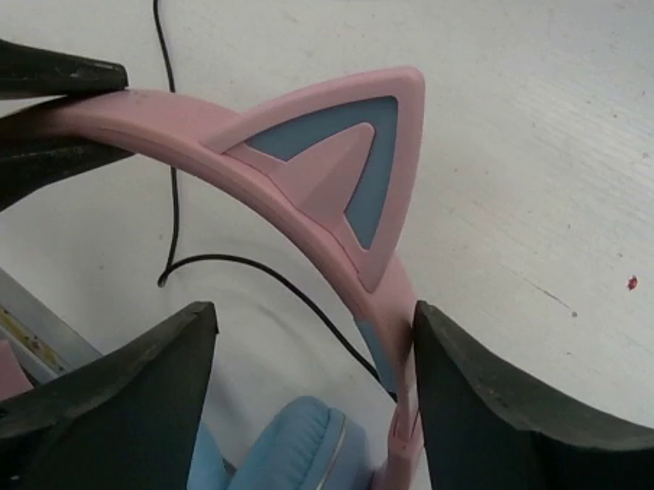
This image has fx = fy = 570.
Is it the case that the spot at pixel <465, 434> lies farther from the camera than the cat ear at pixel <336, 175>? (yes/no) No.
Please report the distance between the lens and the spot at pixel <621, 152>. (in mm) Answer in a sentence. Seen from the camera, the spot at pixel <621, 152> lies at a depth of 267 mm.
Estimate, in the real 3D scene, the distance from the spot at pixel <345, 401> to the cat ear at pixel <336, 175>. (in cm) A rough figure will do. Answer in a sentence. Going straight from the spot at pixel <345, 401> to the cat ear at pixel <336, 175> covers 17 cm.
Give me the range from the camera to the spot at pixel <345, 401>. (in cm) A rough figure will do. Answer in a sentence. Along the camera's viewing axis, the spot at pixel <345, 401> is 27 cm out.
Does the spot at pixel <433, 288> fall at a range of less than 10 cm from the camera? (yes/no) No.
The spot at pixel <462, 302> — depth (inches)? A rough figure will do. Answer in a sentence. From the viewpoint of this photo, the spot at pixel <462, 302> is 11 in away.
